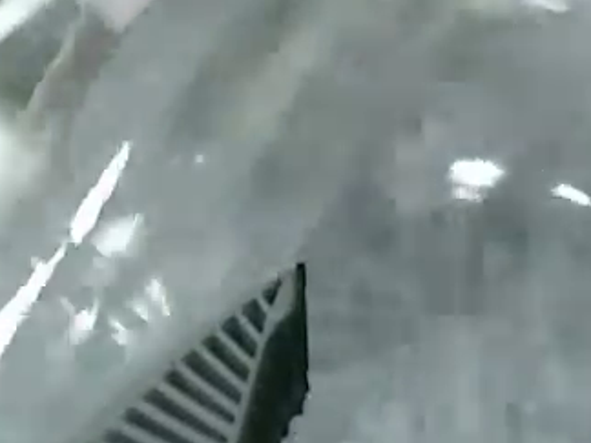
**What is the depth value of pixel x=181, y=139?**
14.4 cm

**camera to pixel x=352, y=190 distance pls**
14.3 cm

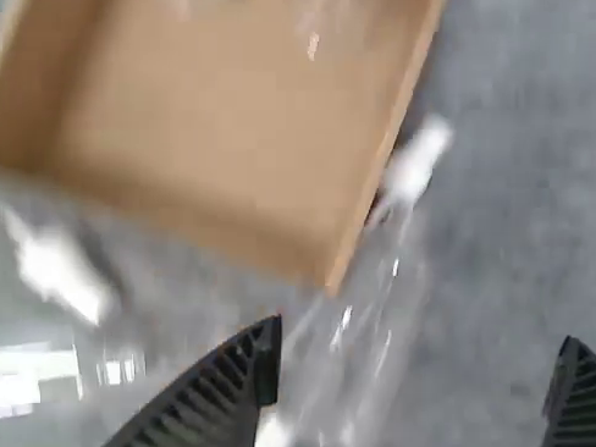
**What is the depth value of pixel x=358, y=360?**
25.7 cm

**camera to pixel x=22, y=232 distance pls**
26.3 cm

